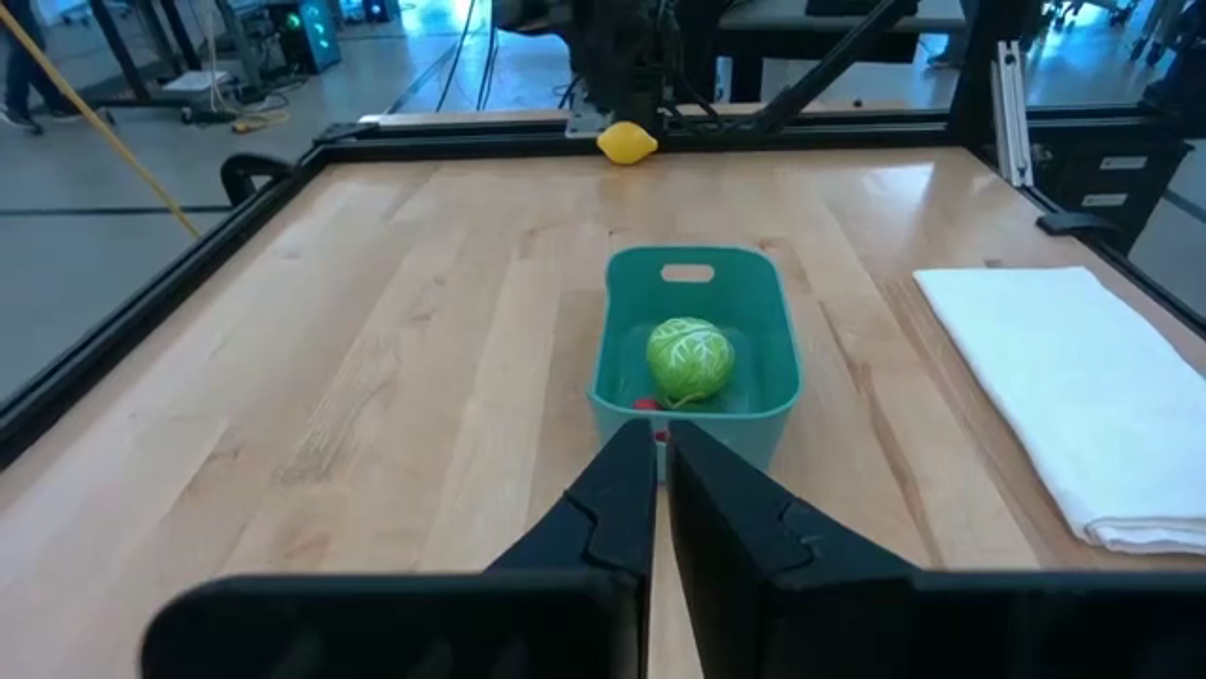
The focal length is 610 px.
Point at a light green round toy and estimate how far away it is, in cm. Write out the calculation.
Position in the image: (688, 349)
Edges: (678, 318), (705, 399)
Size in pixels = √((705 - 678)² + (399 - 318)²) = 85 px
Actual size ≈ 4.7 cm
Distance = focal length · actual size / size in pixels = 610 · 4.7 / 85 = 33.7 cm
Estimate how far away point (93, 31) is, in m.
3.82
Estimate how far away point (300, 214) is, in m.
0.59
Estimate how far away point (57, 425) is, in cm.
36.0
